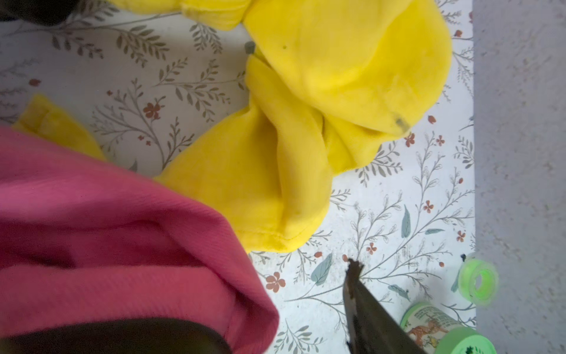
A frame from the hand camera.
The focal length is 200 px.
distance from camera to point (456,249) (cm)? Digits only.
24.6
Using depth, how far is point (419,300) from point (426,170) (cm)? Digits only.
14.3
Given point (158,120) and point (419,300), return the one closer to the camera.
point (158,120)
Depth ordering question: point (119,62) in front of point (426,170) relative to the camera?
yes
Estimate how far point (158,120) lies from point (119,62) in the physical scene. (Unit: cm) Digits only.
5.2
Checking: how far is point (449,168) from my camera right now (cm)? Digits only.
24.3
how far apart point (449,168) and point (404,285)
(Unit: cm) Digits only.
14.2
